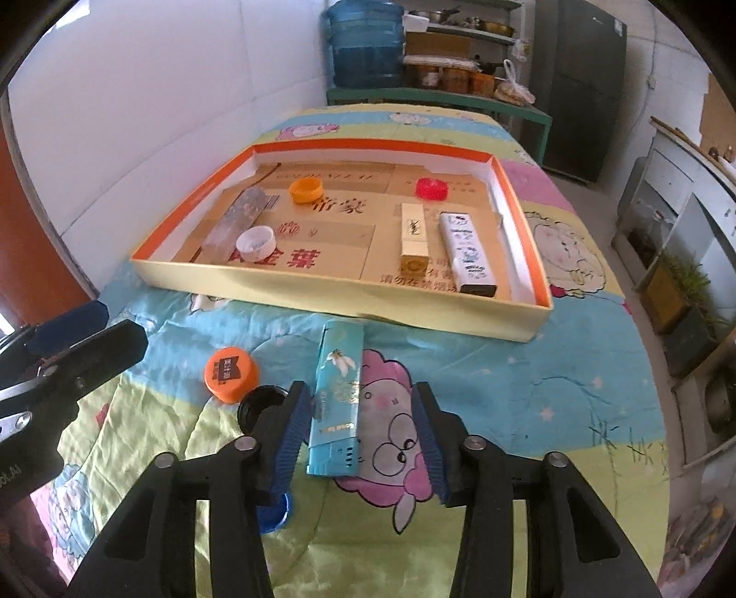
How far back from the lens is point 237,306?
I'd estimate 176mm.

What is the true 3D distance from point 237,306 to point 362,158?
Estimated: 230mm.

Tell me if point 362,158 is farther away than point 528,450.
yes

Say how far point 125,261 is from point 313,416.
It comes to 279mm.

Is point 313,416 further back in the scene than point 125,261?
no

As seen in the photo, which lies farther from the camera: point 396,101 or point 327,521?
Point 396,101 sits farther back.

